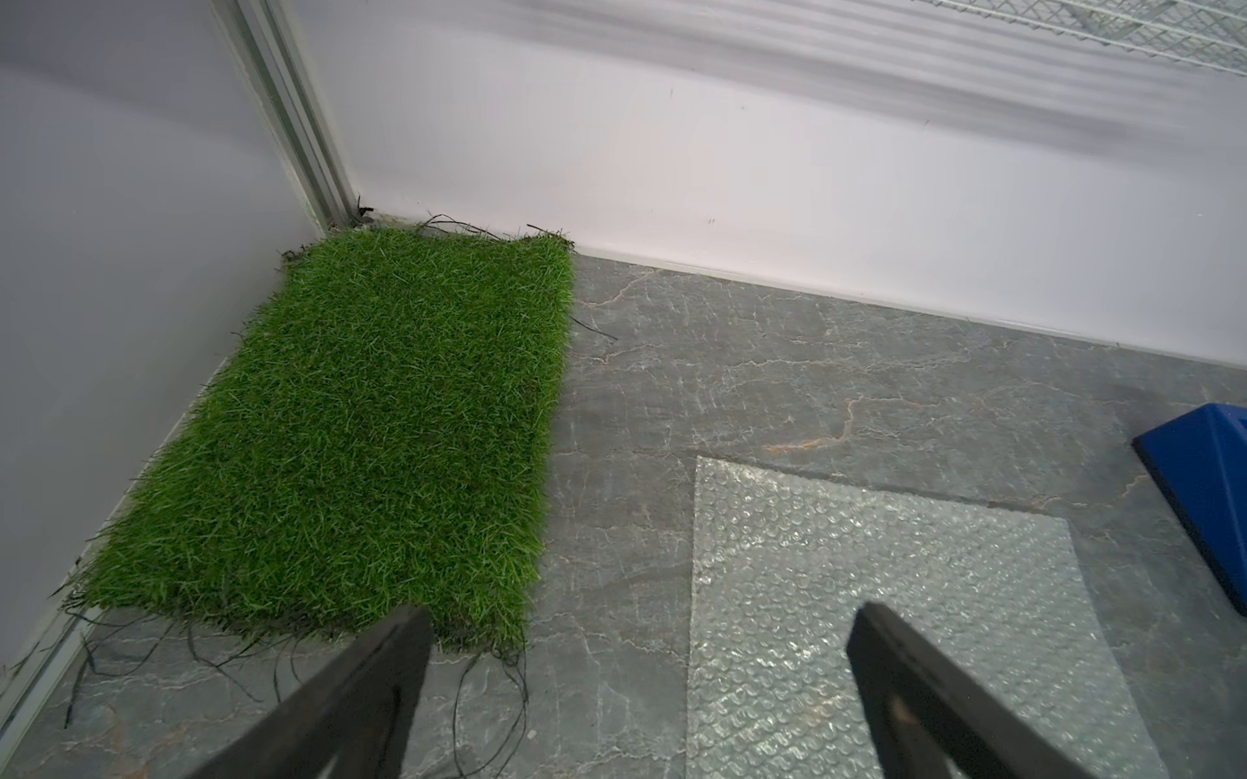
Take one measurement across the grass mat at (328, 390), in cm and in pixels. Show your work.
Physical size ≈ 31.3 cm
Opposite edges: (297, 635), (349, 230)
Apparent size = sqrt((349 - 297)^2 + (635 - 230)^2) = 408 px
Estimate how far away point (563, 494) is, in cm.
32.2
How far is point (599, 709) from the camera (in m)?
0.252
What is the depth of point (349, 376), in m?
0.320
